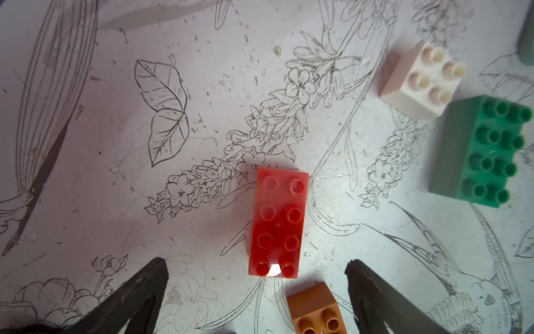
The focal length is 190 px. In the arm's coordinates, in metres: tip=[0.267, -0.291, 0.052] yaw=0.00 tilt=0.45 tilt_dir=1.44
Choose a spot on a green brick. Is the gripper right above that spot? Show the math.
Green brick: at (477, 173)
Going straight down, the gripper lands at: (256, 248)
Gap right in the picture ≈ 0.142 m
Gap up in the picture ≈ 0.043 m
Picture right, in the arm's axes = (cos(yaw), sin(yaw)) = (cos(0.00), sin(0.00)) = (1.000, 0.000)
Picture up, in the arm's axes = (-sin(yaw), cos(yaw)) = (0.000, 1.000)
Move = gap right * picture right + gap up * picture up = 0.142 * (1.000, 0.000) + 0.043 * (0.000, 1.000) = (0.142, 0.043) m
Goal = tip + move = (0.267, -0.291) + (0.142, 0.043) = (0.409, -0.248) m
Distance to move = sqrt(0.142^2 + 0.043^2) = 0.148 m
Lined up (within 0.02 m)? 0.148 >= 0.02, so no
